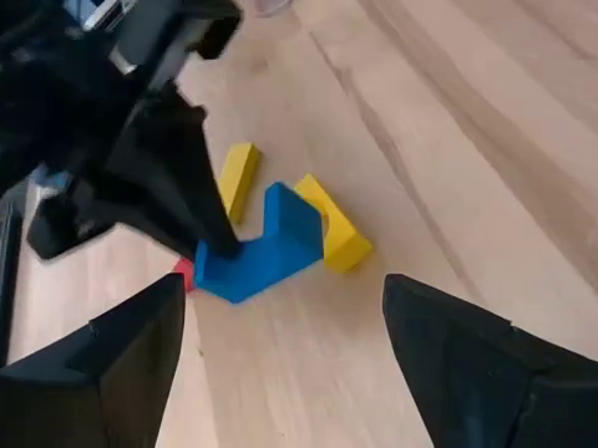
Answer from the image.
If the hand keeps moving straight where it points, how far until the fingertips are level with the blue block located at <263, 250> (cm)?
8.0 centimetres.
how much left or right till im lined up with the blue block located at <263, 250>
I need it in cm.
Left: 0.3 centimetres.
